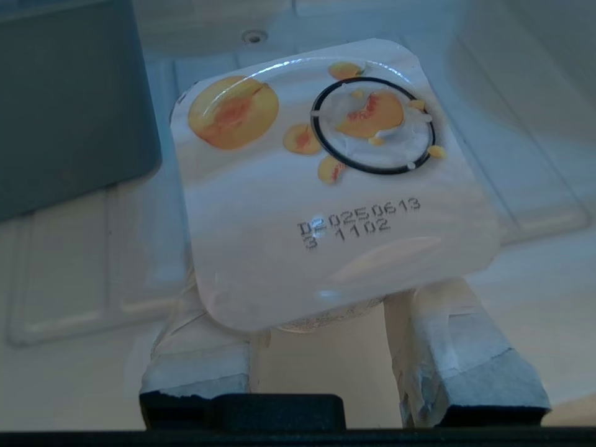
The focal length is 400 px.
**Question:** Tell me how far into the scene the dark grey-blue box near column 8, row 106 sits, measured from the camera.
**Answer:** 11.9 cm

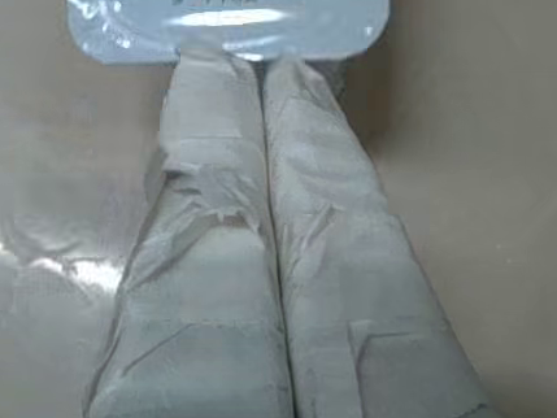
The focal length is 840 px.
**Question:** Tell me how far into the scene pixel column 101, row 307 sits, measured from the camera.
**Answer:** 21.8 cm

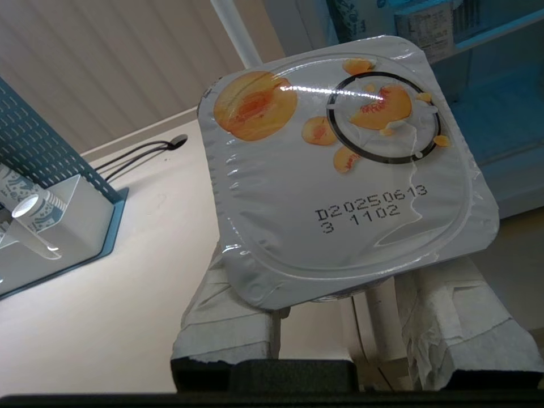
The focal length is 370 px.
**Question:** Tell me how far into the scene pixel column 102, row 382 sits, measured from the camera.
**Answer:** 53.3 cm

